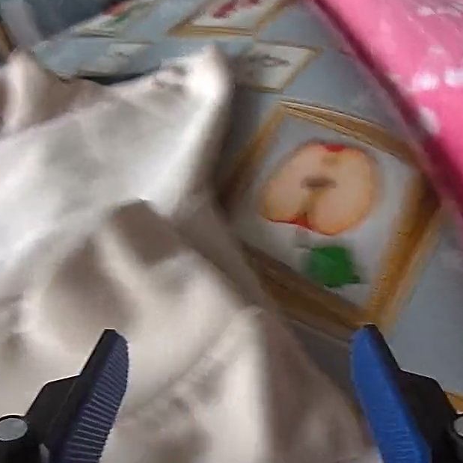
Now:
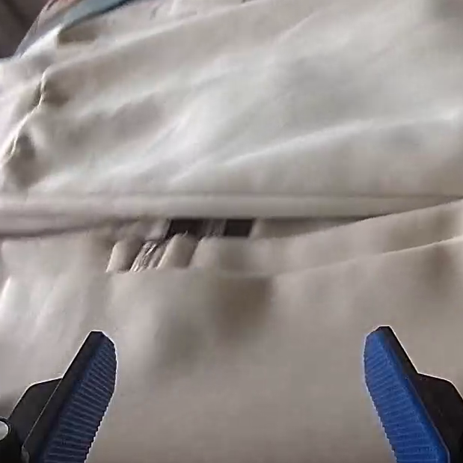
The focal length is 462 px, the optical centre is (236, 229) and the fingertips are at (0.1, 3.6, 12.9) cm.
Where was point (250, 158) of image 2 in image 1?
out of view
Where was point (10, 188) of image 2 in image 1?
out of view
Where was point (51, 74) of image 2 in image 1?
out of view
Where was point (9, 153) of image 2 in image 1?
out of view
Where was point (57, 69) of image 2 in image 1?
out of view
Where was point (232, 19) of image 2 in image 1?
out of view
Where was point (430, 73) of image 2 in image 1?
[30, 212]
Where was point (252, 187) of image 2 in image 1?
out of view
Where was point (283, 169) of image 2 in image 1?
out of view
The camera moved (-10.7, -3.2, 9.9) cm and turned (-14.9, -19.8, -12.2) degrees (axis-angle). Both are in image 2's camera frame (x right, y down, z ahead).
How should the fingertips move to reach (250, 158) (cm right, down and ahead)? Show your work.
Same point in image 1: out of view, so can't triangulate
Depth by eye ≈ 18.8 cm
Right of the camera = (x - centre x) × depth / focal length = (250 - 236) × 18.8 / 462 = 0.6 cm
Down from the camera = (y - centre y) × depth / focal length = (158 - 229) × 18.8 / 462 = -2.9 cm
Offset = (right, down, depth) - fingertips = (0.6, -2.9, 18.8) - (0.1, 3.6, 12.9) = (0.5, -6.5, 5.9) cm
Between the fingers? no
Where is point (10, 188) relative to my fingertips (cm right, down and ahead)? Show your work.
Same point in image 1: out of view, so can't triangulate
Depth by eye ≈ 24.7 cm
Right of the camera ≈ -13.2 cm
Down from the camera ≈ -2.4 cm
Offset = (right, down, depth) - fingertips = (-13.2, -2.4, 24.7) - (0.1, 3.6, 12.9) = (-13.3, -6.0, 11.8) cm
Between the fingers? no
